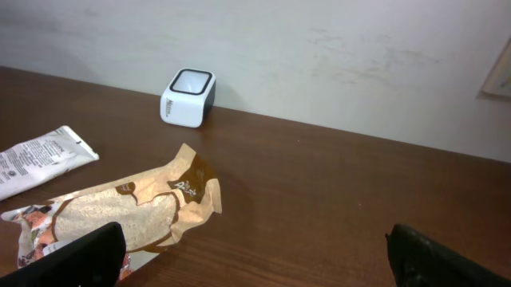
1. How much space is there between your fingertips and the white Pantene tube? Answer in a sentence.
The distance from the fingertips to the white Pantene tube is 0.381 metres.
